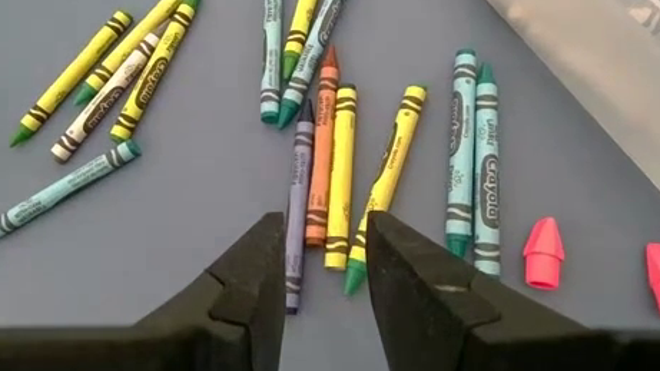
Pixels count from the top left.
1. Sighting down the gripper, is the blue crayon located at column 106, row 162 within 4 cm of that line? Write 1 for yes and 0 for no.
0
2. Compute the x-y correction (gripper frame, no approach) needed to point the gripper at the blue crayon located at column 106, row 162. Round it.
left: 9 cm; down: 2 cm
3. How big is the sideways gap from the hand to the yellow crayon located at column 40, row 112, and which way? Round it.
left: 13 cm
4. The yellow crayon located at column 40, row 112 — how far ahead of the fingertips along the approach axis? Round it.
roughly 13 cm
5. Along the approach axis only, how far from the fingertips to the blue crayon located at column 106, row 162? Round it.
roughly 11 cm
